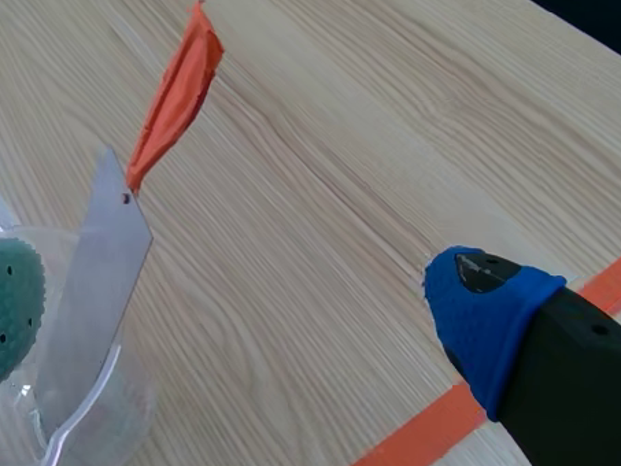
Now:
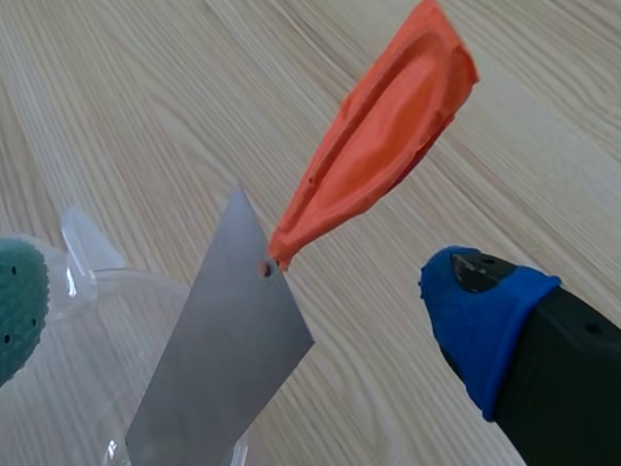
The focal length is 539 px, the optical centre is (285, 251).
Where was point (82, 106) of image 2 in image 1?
[2, 118]
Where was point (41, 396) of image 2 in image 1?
out of view
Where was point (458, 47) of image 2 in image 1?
[209, 30]
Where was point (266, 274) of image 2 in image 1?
[125, 202]
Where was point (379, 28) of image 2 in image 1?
[263, 55]
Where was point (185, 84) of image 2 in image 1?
[96, 99]
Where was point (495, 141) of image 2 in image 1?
[353, 144]
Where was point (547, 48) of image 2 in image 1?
[397, 72]
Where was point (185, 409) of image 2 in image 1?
[78, 335]
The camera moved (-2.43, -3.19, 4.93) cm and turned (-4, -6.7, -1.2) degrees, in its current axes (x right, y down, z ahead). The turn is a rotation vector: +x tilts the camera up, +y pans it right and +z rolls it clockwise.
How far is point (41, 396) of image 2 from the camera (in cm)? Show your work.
Match in image 1: out of view, so can't triangulate
Estimated depth ≈ 24.5 cm
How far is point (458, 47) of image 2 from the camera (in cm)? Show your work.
Match in image 1: (209, 30)
Lens distortion: small
Corrected for the turn = (209, 30) rotated by (4, 6.7, 1.2) degrees = (276, -14)
Parallax in x = 276 - 458 = -182 px
Pixels from centre = 276 - 285 = -9 px
Depth = (focal length * move right - pixels from centre * move ahead) / parallax = (539 * (-2.43) - (-9) * 4.93) / (-182) = (-1309.77 - (-44.37)) / (-182) = -1265.4 / (-182) = 7.0 cm
